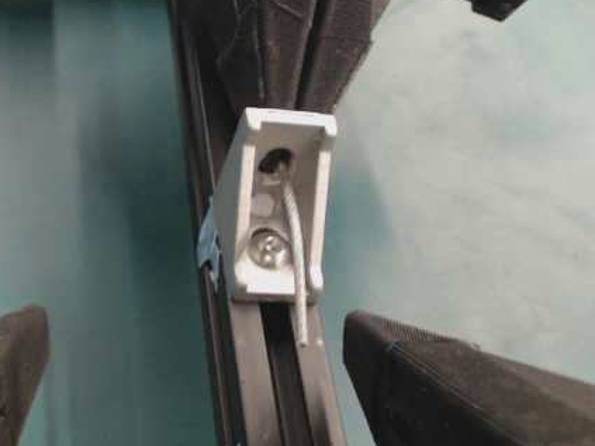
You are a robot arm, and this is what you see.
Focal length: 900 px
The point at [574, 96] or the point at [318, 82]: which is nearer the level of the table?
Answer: the point at [574, 96]
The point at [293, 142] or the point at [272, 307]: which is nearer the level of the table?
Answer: the point at [272, 307]
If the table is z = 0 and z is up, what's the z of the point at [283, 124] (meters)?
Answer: about 0.062 m
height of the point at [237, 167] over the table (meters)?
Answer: about 0.052 m
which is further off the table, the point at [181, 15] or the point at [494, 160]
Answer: the point at [181, 15]
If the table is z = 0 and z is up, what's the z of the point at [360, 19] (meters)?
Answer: about 0.072 m
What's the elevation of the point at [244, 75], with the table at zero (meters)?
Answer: about 0.057 m
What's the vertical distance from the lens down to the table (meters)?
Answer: about 0.177 m
